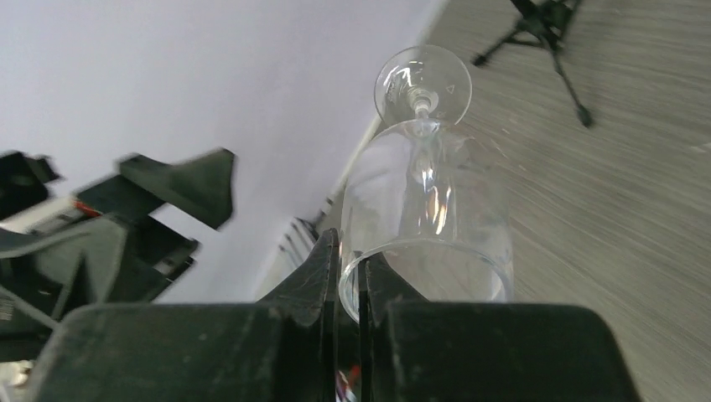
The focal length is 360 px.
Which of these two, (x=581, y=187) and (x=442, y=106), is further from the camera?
(x=581, y=187)

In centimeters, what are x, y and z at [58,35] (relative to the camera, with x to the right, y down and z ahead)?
(-37.9, -21.1, 45.4)

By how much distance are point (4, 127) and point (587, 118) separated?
2.326ft

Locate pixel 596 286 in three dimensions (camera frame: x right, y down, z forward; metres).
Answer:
(0.222, 0.078, 0.334)

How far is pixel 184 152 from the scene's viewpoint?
596 millimetres

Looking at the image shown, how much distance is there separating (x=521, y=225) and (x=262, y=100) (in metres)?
0.45

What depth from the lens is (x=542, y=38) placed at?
0.38 meters

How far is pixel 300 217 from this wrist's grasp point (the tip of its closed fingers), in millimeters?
636

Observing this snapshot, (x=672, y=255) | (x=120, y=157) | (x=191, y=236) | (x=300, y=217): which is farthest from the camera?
(x=300, y=217)

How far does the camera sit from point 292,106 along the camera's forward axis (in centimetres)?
64.3

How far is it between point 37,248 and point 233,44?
1.467 ft

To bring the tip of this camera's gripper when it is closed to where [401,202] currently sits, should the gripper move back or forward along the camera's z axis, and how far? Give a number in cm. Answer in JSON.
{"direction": "back", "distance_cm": 3.1}

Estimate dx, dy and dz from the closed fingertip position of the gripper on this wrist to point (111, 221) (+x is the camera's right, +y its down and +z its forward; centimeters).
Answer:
(-11.5, -0.8, 2.3)

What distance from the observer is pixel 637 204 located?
0.33 metres

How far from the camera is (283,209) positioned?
0.74 metres

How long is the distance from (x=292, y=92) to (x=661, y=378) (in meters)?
0.60

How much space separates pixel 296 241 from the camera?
0.75m

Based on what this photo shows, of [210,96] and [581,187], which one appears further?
[210,96]

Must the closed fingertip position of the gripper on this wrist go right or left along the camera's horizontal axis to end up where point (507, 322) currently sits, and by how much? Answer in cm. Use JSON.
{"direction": "right", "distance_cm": 1.7}

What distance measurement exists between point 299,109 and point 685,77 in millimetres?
519

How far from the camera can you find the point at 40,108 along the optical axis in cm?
48.1

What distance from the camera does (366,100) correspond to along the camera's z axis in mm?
707

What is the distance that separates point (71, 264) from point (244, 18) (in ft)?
1.53

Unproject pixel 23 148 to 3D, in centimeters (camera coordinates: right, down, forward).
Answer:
(-46.0, -7.4, 49.4)

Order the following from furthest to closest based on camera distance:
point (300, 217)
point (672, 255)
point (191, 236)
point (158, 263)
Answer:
point (300, 217)
point (191, 236)
point (672, 255)
point (158, 263)

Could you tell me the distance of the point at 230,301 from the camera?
0.80 meters

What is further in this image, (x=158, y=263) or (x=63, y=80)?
(x=63, y=80)
